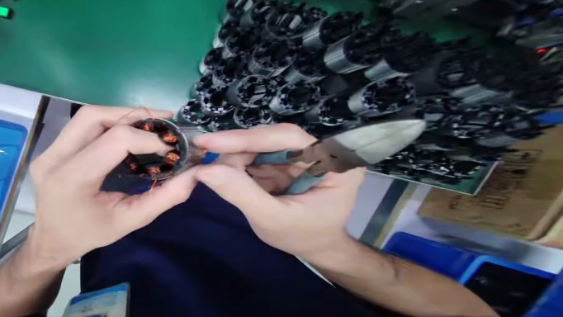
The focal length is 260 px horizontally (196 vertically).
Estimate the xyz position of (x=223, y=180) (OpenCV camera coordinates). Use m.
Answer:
(-0.027, 0.015, 0.147)

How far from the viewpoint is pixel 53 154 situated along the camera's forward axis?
112 millimetres

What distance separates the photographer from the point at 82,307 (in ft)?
0.577

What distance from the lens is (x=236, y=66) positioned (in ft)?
1.295

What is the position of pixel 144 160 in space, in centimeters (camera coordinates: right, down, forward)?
(-7.8, 0.0, 15.2)

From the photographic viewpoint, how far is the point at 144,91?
416 millimetres

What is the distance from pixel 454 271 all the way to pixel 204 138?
0.699 metres

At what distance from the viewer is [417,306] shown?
29.8 cm

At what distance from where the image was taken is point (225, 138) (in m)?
0.140

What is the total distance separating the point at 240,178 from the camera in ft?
0.497

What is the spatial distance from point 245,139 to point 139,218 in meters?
0.091

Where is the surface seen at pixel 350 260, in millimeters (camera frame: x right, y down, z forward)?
(46, 100, 236)

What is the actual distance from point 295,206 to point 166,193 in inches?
2.95

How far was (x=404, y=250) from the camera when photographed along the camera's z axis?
75.8cm

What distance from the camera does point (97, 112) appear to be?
0.423 ft
